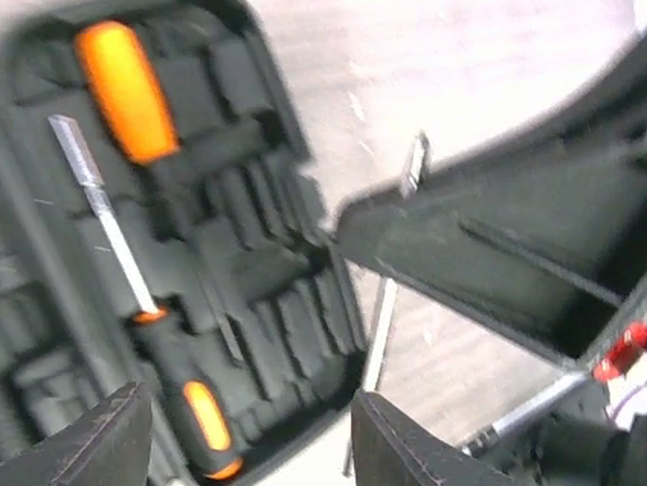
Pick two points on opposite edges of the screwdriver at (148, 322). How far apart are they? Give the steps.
True span ≈ 20.0 cm
Opposite edges: (49, 122), (226, 477)
Span in pixels = √((226 − 49)² + (477 − 122)²) = 397 px
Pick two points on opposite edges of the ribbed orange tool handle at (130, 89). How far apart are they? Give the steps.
True span ≈ 3.0 cm
Opposite edges: (99, 105), (156, 78)
Span in pixels = √((156 − 99)² + (105 − 78)²) = 63 px
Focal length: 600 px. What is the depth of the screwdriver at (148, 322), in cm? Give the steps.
Distance from the camera = focal length × true span ÷ span in pixels = 600 × 20.0 ÷ 397 = 30.2 cm
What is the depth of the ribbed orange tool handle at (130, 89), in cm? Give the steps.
Distance from the camera = focal length × true span ÷ span in pixels = 600 × 3.0 ÷ 63 = 28.6 cm
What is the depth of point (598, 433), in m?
0.478
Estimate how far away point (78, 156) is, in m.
0.280
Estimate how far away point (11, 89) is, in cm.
27.7
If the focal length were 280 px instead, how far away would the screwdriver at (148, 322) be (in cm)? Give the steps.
Distance from the camera = focal length × true span ÷ span in pixels = 280 × 20.0 ÷ 397 = 14.1 cm
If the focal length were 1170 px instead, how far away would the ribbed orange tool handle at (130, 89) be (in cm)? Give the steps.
Distance from the camera = focal length × true span ÷ span in pixels = 1170 × 3.0 ÷ 63 = 55.7 cm
